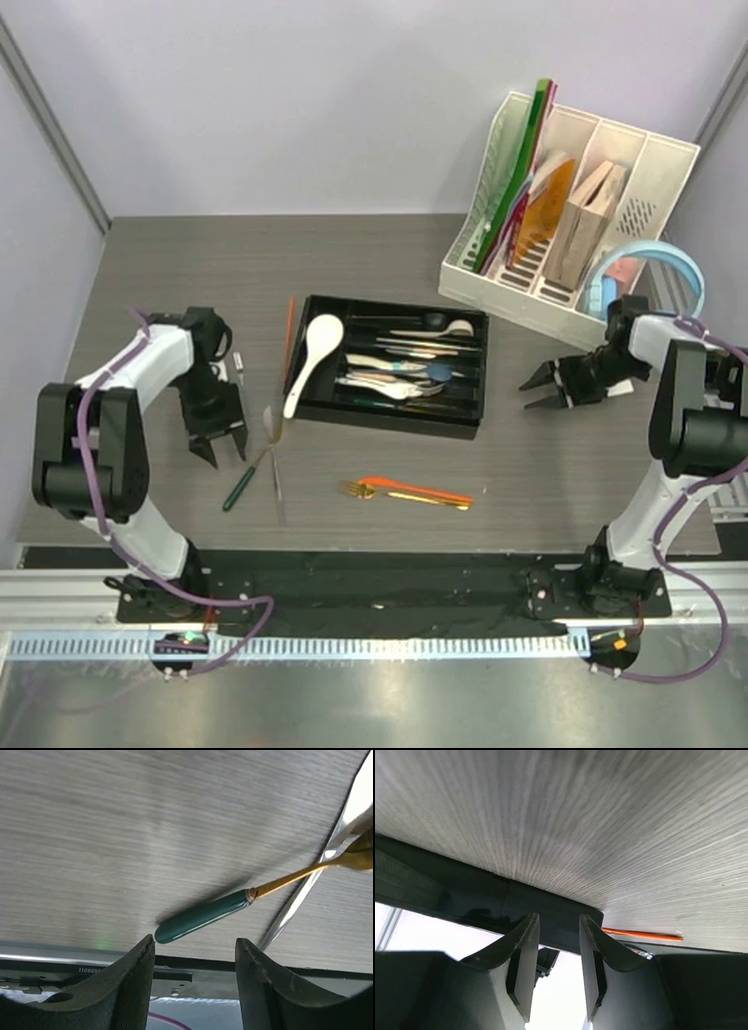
The steel utensil @ (372,780) is located 10.3 cm from the end effector's fingertips.
The green-handled gold fork @ (204,917) is located 3.9 cm from the end effector's fingertips.
